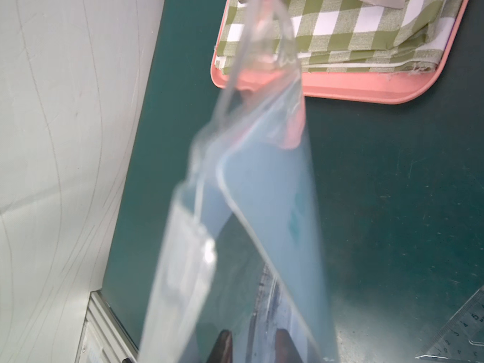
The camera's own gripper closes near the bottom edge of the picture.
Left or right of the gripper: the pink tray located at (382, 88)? Right.
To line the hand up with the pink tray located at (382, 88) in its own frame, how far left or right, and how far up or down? 0.134 metres right, 0.081 metres up.
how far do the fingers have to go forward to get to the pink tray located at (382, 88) 0.210 metres.
